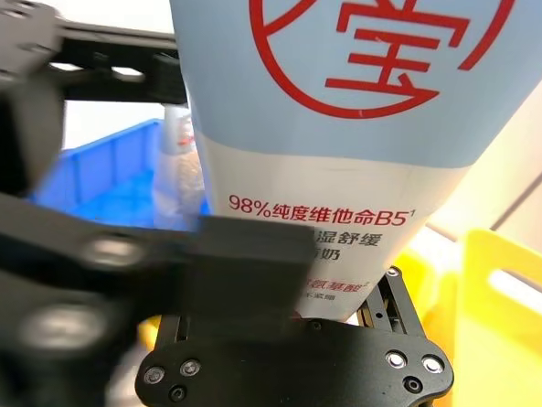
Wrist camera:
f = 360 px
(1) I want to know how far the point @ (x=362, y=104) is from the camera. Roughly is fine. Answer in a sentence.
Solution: It's 65 mm away.
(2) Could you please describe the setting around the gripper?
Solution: It appears to be a bright indoor workspace with blue and yellow plastic bins.
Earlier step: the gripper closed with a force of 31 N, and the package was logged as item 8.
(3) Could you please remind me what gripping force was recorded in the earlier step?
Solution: It was 31 N.
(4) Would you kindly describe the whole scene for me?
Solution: A black gripper is close to a light blue and white package with red and dark Chinese lettering. Behind it are a blue plastic bin on the left, with a clear-looking packaged item near it, and a yellow plastic container on the right. The background is pale and bright.
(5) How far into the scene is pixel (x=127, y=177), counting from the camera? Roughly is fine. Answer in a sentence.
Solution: Its depth is about 418 mm.
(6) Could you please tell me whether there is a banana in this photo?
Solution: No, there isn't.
